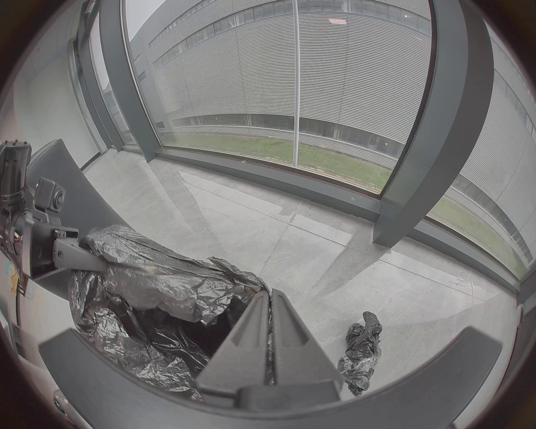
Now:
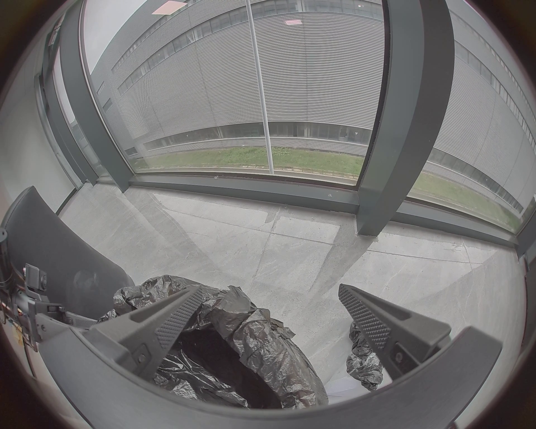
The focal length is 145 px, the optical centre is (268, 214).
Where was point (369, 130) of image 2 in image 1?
[400, 143]
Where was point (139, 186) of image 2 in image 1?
[165, 158]
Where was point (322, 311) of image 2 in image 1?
[324, 309]
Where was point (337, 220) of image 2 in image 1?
[355, 225]
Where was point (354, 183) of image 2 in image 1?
[378, 192]
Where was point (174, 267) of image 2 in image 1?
[189, 240]
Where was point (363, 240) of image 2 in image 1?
[377, 249]
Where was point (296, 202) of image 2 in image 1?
[318, 199]
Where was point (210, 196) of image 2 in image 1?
[234, 178]
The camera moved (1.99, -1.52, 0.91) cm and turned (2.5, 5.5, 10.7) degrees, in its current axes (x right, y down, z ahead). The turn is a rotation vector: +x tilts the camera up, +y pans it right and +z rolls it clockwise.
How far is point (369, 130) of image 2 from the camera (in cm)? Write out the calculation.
Same point in image 1: (400, 143)
Lens distortion: too large to triangulate
Depth ≈ 30.5 cm
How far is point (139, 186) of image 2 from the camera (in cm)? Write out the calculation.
Same point in image 1: (165, 158)
Lens distortion: too large to triangulate
Depth ≈ 79.1 cm
